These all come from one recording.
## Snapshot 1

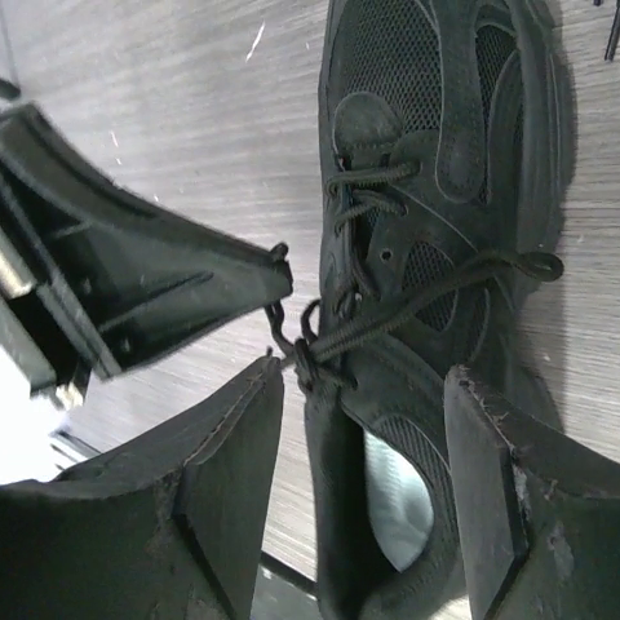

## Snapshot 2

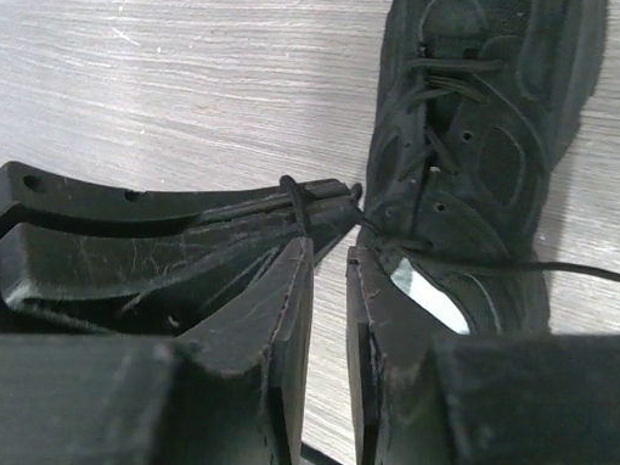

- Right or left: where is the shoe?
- right
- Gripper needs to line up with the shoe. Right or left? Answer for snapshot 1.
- right
